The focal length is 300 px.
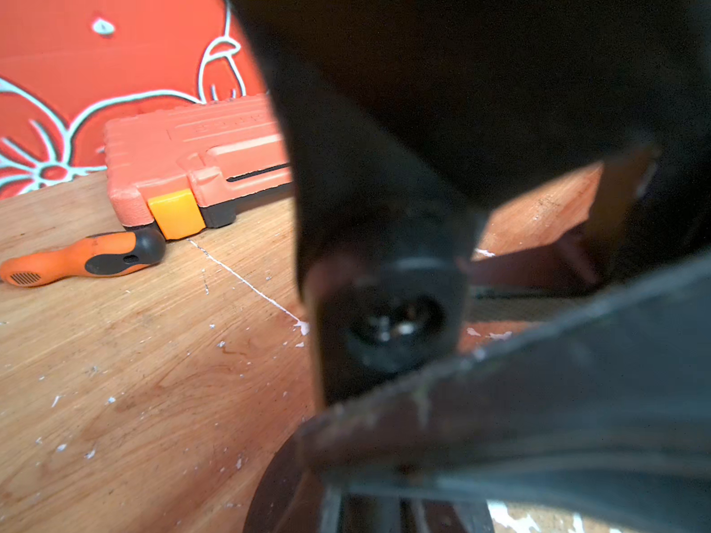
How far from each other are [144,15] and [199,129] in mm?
184

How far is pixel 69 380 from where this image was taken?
8.01 inches

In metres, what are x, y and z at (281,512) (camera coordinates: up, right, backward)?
(-0.108, -0.034, -0.147)

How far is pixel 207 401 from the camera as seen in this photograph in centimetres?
19.2

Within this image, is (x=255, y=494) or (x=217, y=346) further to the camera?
(x=217, y=346)

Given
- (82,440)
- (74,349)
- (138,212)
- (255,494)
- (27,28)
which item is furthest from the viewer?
(27,28)

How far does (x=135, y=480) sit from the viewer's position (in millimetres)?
165

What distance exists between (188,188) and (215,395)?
0.174 meters

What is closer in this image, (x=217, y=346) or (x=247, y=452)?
(x=247, y=452)

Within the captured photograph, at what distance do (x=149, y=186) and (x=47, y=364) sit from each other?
13.7 cm

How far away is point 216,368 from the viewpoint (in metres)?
0.206

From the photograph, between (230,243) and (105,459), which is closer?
(105,459)

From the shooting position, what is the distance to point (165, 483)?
0.535 ft

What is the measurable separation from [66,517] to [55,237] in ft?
0.829

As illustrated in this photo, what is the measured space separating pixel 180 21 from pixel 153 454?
0.486m

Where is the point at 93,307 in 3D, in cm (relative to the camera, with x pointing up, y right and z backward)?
(-2.9, -19.9, -24.4)

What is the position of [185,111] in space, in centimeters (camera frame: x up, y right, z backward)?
(18.0, -20.9, -38.0)

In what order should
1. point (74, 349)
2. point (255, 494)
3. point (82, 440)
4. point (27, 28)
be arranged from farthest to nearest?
point (27, 28)
point (74, 349)
point (82, 440)
point (255, 494)

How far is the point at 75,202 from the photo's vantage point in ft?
1.138

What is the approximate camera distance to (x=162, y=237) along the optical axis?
10.64 inches

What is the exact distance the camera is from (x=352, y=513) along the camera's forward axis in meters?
0.069

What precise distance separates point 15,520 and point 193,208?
20.5 centimetres

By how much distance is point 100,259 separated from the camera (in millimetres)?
248
